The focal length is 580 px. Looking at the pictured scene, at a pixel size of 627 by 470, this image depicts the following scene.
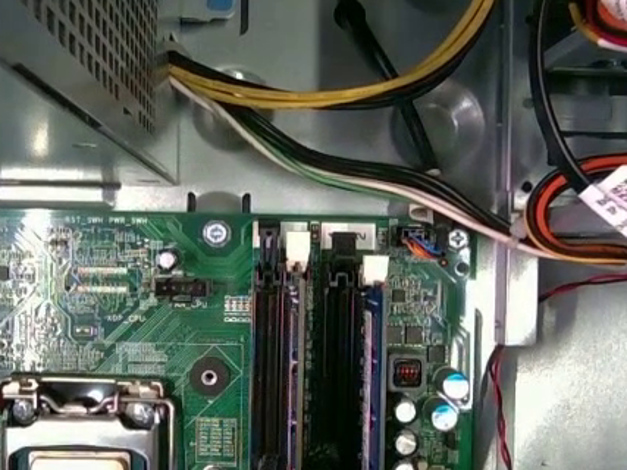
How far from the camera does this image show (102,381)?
0.167m

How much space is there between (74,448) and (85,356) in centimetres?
2.8

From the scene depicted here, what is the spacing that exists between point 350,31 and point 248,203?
0.064 meters

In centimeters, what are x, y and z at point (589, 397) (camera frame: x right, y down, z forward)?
(9.1, 5.4, 19.9)

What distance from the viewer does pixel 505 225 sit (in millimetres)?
172

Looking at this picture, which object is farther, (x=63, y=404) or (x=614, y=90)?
(x=614, y=90)

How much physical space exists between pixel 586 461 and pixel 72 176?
0.189 meters

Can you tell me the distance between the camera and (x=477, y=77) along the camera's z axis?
0.193m

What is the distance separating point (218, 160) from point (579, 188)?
10.4cm

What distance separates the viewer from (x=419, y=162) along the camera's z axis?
189mm

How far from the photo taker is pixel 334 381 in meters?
0.162

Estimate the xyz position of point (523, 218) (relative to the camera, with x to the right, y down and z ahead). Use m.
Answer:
(0.057, -0.005, 0.166)

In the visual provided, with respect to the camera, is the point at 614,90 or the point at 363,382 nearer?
the point at 363,382

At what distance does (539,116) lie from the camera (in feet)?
0.423

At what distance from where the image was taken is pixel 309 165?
174 mm

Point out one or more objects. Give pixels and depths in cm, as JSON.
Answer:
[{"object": "green board", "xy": [97, 288], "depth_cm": 17.0}]

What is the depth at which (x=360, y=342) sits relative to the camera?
164mm
